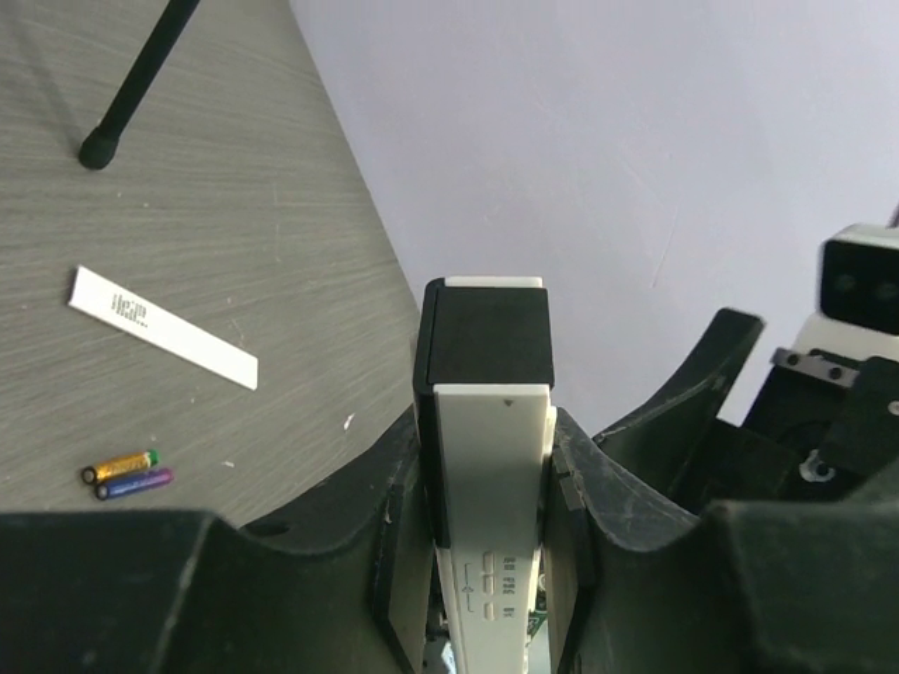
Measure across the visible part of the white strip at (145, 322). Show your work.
True size ≈ 14.8 cm
Edge pixels: (74, 285), (256, 380)
Size in pixels = √((256 − 74)² + (380 − 285)²) = 205 px
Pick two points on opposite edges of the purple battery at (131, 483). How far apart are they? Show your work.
True size ≈ 4.2 cm
Edge pixels: (94, 492), (171, 475)
Size in pixels = √((171 − 94)² + (492 − 475)²) = 79 px
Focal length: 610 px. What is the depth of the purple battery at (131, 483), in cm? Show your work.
Depth = focal length × true size ÷ size in pixels = 610 × 4.2 ÷ 79 = 32.4 cm
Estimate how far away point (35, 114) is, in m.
0.38
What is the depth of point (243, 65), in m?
0.64
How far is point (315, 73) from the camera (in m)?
0.81
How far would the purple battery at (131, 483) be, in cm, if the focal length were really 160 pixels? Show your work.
Depth = focal length × true size ÷ size in pixels = 160 × 4.2 ÷ 79 = 8.5 cm
